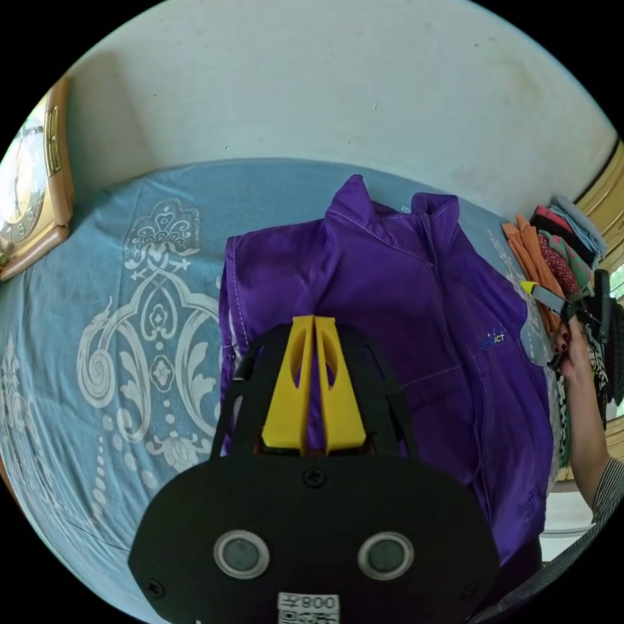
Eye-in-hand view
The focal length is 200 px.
How far from pixel (459, 336) is pixel (210, 287) (centimeters)? Return JSON. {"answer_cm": 38.9}
How far from pixel (419, 247) is pixel (341, 247) (centimeters)? Return JSON. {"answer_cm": 15.4}
How far from pixel (177, 456) is pixel (453, 210) (centimeters)? Return JSON. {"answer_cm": 63.6}
How far away from the viewer does pixel (419, 247) sit (centimeters)? Return JSON. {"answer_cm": 31.2}
Tell me the distance from the viewpoint to pixel (177, 456). [centimeters] Return JSON. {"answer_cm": 15.7}
Depth ordering question: pixel (453, 210) in front of pixel (459, 336) relative to the camera? Return JSON. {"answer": false}
